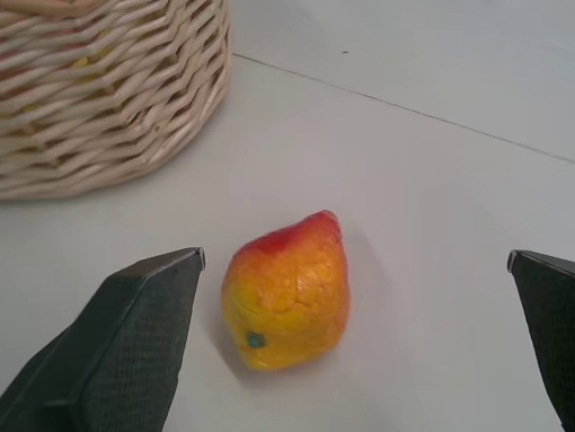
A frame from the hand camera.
Tell me if the small red-yellow apple would slide into a 0.7 inches opening without touching the sides. no
What's the range from the camera to the small red-yellow apple? In inches, please. Roughly is fine. Say it as you would aloud. six inches
